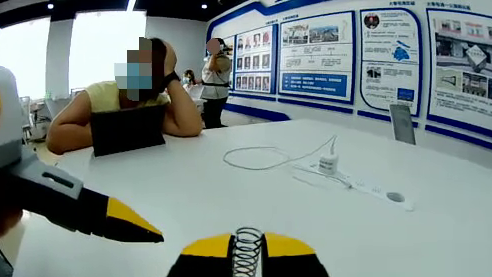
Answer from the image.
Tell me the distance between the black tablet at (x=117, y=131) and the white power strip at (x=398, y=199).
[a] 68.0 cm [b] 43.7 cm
[a] 68.0 cm
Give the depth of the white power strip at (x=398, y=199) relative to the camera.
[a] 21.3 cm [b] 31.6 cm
[b] 31.6 cm
